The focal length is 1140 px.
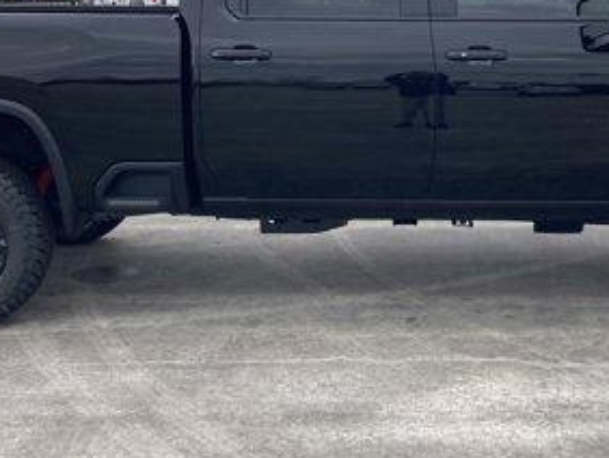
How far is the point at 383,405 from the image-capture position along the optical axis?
4383 millimetres

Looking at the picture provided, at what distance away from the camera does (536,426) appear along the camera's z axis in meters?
4.12

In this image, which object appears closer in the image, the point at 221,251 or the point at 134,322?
the point at 134,322

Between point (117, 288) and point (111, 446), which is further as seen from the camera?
point (117, 288)

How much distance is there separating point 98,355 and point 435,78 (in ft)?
6.33

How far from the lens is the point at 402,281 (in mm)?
6158

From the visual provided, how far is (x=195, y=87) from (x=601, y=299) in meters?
2.32

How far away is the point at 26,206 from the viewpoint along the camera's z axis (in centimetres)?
537

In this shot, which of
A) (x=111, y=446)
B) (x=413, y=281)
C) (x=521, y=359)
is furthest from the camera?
(x=413, y=281)

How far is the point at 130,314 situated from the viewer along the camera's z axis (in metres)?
5.73

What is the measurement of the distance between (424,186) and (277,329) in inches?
37.9

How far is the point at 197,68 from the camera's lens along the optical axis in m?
5.17

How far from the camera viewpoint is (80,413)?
14.4 ft

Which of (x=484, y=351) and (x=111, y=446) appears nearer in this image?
(x=111, y=446)

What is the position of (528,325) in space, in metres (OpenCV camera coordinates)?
(1.06, 0.45, 5.35)

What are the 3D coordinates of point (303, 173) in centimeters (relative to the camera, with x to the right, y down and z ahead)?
(0, -26, 527)

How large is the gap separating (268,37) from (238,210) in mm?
838

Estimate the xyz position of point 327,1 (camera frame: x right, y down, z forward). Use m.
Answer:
(0.10, -1.05, 5.20)

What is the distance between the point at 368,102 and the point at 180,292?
1644 millimetres

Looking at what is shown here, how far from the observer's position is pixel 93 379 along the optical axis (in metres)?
4.79

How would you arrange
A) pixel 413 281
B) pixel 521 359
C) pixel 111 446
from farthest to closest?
pixel 413 281 > pixel 521 359 > pixel 111 446

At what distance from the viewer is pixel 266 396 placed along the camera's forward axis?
4.51m

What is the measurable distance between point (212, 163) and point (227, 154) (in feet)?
0.28
